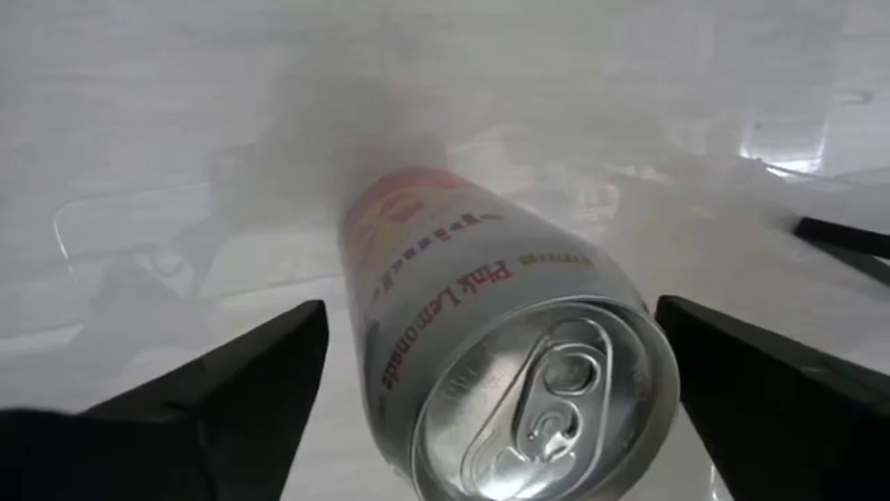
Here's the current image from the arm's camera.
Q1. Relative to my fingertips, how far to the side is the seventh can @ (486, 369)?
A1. 3 mm to the left

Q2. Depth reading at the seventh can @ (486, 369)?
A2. approx. 84 mm

